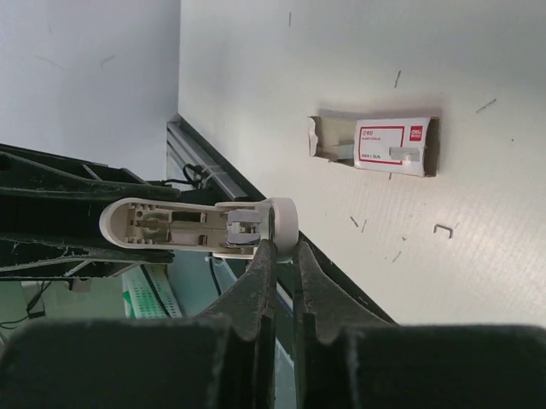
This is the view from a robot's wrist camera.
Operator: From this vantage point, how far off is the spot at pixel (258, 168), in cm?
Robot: 46.3
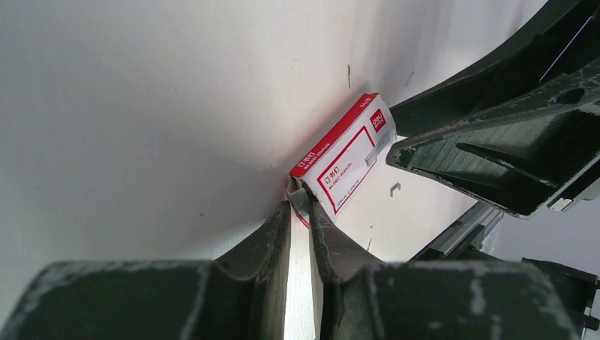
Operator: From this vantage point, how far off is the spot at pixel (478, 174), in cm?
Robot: 16.3
